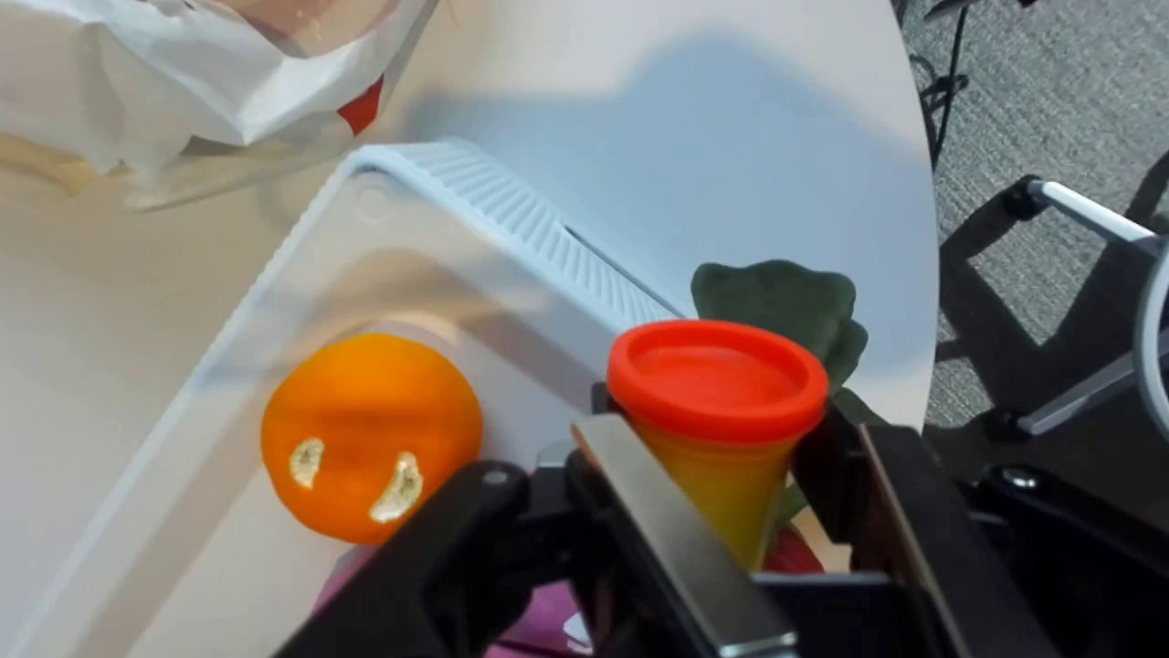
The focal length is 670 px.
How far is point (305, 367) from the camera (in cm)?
23.4
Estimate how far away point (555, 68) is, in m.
0.391
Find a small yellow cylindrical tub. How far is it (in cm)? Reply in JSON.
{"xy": [724, 466], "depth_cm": 13.5}
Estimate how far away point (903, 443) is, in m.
0.132
